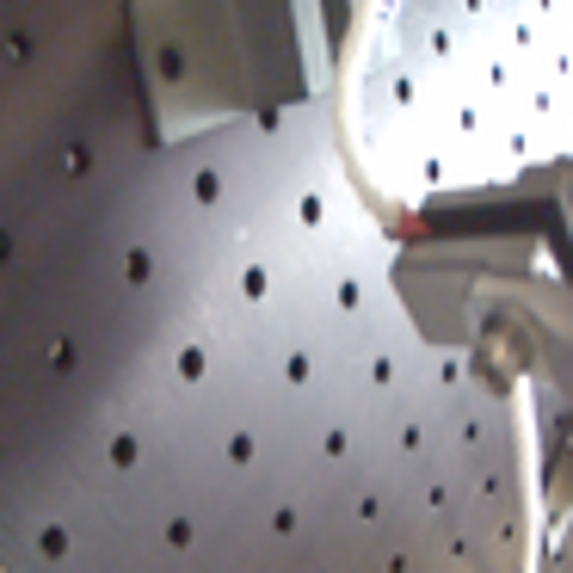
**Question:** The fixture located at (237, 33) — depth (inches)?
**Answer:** 7 inches

